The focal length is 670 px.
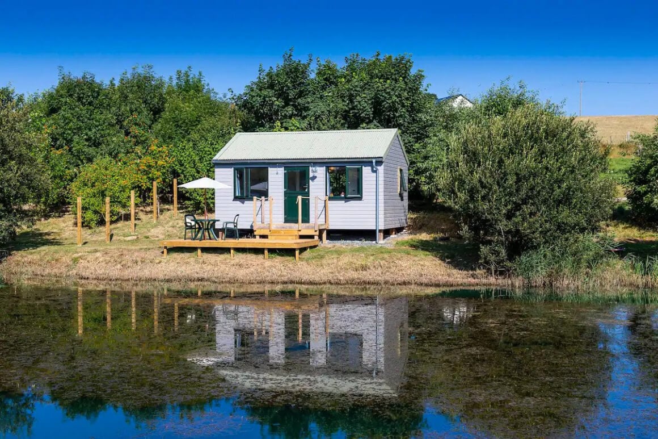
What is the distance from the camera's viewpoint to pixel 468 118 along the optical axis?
27.7 metres

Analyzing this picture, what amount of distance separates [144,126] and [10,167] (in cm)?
1602

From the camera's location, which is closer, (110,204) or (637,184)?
(637,184)

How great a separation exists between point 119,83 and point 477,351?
42791 mm

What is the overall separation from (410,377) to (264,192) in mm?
15273

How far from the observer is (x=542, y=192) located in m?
17.7

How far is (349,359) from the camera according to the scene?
34.7ft

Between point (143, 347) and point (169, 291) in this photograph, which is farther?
point (169, 291)

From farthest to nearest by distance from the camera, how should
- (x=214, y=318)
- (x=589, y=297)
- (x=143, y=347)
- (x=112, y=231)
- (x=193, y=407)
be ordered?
(x=112, y=231), (x=589, y=297), (x=214, y=318), (x=143, y=347), (x=193, y=407)

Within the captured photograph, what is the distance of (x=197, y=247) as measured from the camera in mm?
21594

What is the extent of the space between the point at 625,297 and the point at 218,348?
10.5 metres

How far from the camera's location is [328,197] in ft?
76.1

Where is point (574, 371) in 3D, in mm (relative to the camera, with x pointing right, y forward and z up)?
(3613, 9773, -2226)

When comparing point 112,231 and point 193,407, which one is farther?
point 112,231

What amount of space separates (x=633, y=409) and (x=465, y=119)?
20.9 meters

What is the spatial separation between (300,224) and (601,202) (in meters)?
9.23

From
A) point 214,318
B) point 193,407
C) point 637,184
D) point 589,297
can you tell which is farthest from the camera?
point 637,184

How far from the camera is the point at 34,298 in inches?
648

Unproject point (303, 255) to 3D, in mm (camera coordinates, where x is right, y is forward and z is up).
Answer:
(-805, 20734, -1114)

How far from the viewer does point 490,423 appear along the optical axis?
25.3ft

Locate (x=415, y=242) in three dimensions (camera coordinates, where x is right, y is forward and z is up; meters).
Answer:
(2.96, 22.77, -0.78)

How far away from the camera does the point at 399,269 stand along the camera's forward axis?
19.2 metres

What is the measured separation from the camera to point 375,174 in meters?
22.6
